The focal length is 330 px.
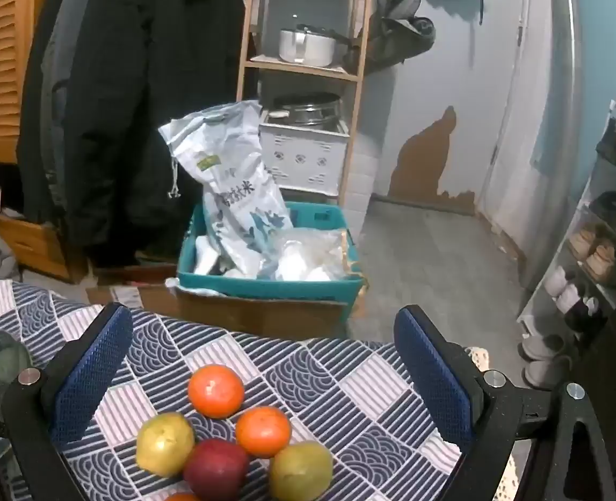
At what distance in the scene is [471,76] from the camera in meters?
1.361

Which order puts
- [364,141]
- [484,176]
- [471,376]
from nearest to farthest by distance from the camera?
[471,376], [364,141], [484,176]

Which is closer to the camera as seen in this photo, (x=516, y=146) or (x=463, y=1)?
(x=463, y=1)

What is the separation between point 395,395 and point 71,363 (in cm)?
43.3

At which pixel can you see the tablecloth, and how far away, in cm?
(333,386), 41.9 cm

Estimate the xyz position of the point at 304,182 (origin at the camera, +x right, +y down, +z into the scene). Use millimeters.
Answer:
(-8, -171, 828)

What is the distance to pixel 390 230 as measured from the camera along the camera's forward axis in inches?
60.67

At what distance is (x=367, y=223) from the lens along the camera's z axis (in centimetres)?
156.1

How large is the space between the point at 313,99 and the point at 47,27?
0.727 metres

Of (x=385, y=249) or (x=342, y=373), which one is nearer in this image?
(x=342, y=373)

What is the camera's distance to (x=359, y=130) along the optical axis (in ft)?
3.562

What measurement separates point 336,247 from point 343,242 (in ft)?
0.058

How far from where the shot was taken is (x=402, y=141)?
1.580 metres

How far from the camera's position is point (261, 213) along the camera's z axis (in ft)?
2.275

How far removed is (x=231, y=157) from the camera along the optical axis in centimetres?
64.2

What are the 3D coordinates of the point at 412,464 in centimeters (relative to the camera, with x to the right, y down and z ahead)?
(13.8, 26.6, 33.6)

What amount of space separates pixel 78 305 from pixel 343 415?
0.411 m

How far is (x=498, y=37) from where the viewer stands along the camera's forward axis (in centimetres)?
122.4
